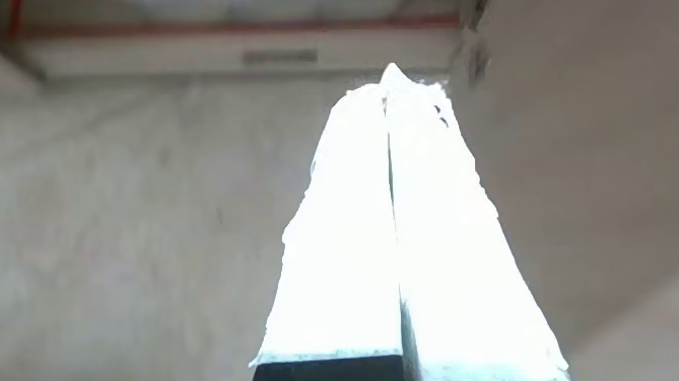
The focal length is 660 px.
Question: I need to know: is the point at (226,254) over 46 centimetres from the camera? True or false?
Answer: True.

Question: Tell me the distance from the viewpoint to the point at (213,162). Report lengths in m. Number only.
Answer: 0.705

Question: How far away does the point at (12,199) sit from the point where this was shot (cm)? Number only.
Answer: 69.6

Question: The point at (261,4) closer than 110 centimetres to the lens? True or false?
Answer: True.

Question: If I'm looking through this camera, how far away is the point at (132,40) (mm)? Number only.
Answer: 602

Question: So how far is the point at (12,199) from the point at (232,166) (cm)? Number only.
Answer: 23.9

